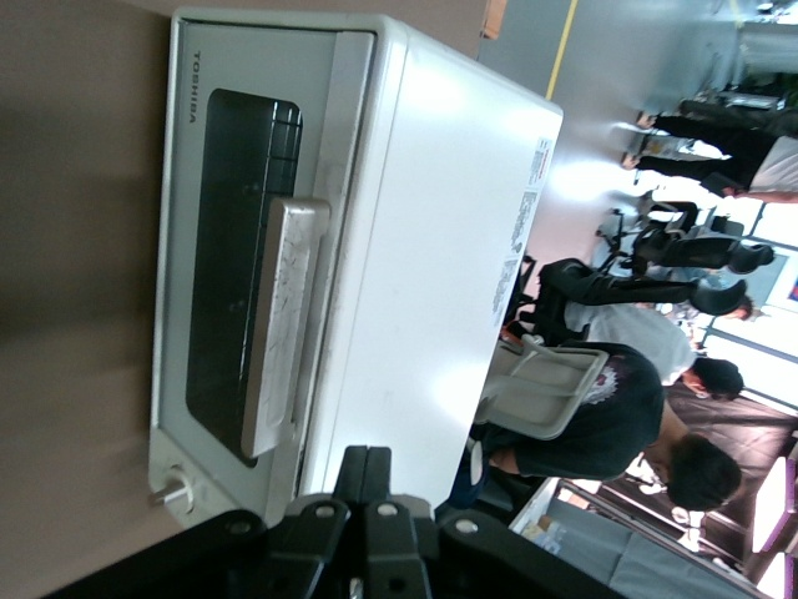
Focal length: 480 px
The distance from the camera to the round knob at (176,493) comes out to 35 centimetres.
Taking its longest dimension, the silver bar handle at (286,322) measures about 13 centimetres.
The Euclidean distance from the round knob at (176,493) to the silver bar handle at (286,322) measures 21 centimetres.
The distance between the lens and the oven at (429,236) is 27 centimetres.
